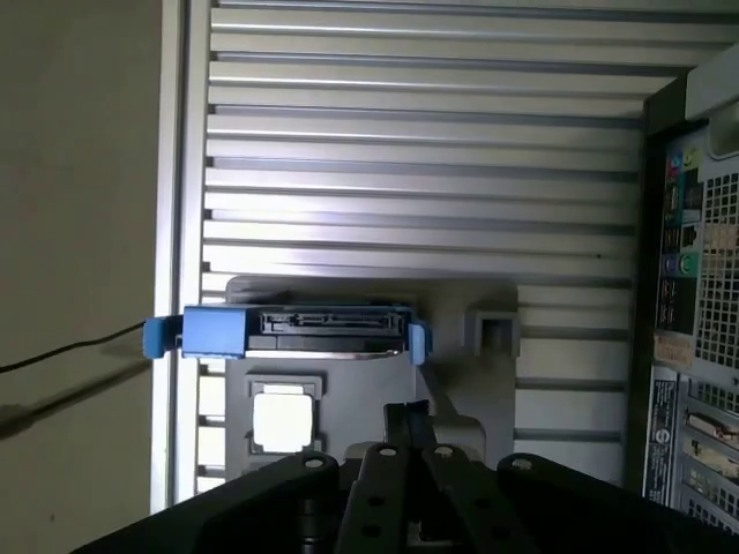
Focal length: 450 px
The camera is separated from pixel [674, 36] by 33.2 centimetres.
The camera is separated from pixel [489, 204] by 33.8 centimetres.
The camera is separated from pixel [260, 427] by 32.5 centimetres.
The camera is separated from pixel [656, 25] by 33.2 centimetres.
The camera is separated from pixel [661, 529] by 7.8 centimetres.
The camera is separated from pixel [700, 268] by 27.9 centimetres.
